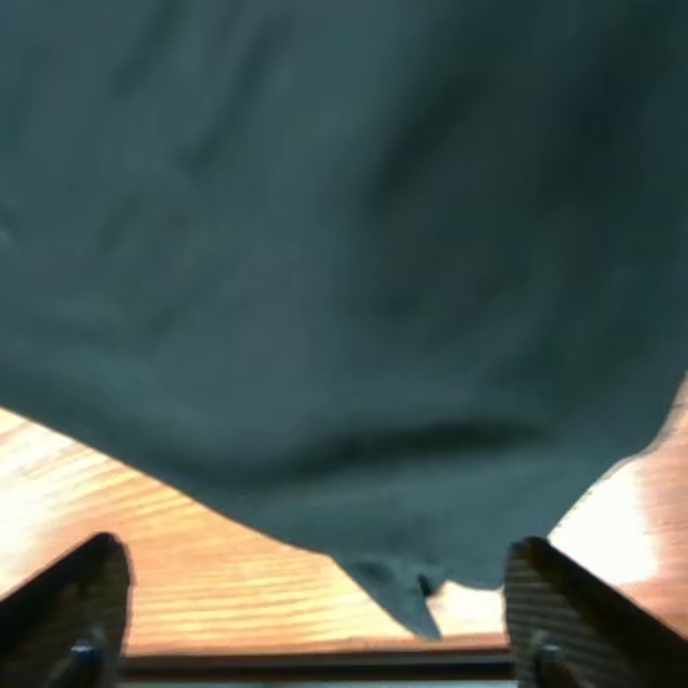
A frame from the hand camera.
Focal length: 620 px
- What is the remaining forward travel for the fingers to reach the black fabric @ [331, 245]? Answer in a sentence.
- The forward offset of the black fabric @ [331, 245] from the gripper's fingertips along the tool axis is 141 millimeters.
